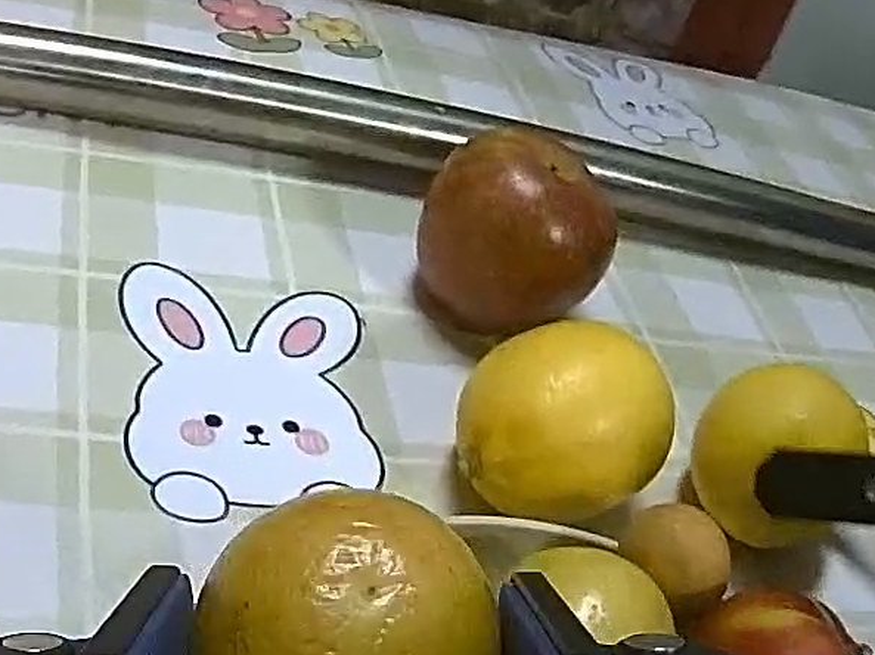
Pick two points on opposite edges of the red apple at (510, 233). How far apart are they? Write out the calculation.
Real size ≈ 6.7 cm
Opposite edges: (431, 313), (582, 162)
Size in the image = √((582 − 431)² + (313 − 162)²) = 214 px
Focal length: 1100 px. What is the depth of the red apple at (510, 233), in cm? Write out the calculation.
Depth = focal length × real size ÷ size in the image = 1100 × 6.7 ÷ 214 = 34.4 cm
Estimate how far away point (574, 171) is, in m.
0.336
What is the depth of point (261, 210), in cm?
36.3
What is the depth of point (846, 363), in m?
0.411
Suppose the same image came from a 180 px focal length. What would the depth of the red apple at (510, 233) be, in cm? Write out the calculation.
Depth = focal length × real size ÷ size in the image = 180 × 6.7 ÷ 214 = 5.6 cm
